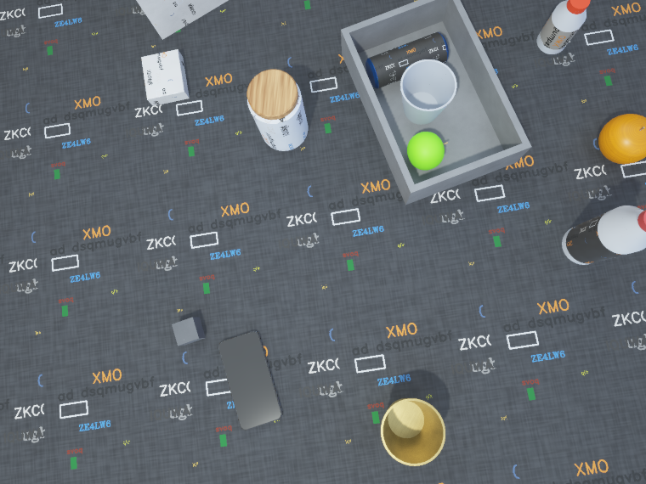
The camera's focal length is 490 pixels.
Determine the distance from the phone seen at column 250, row 380 to the spot at column 607, row 205.

25.6 inches

How far is the block seen at column 188, row 331 away from the cup seen at column 427, row 90?

22.4 inches

How far from the camera would you say the cup seen at column 427, row 90 is?

33.0 inches

How far does the block seen at column 188, row 331 lie from the point of view of this shot?

30.3 inches

Quick sanity check: the phone seen at column 250, row 380 more than 60 inches out from the camera? Yes or no?

no

does the bottle seen at column 613, row 234 exceed 30 inches in distance from the camera
Yes or no?

no

Guess how far the spot at column 410, row 457 is from the lens.

26.9 inches

How far is the spot at column 14, row 232 from where the picture was taken?

33.7 inches

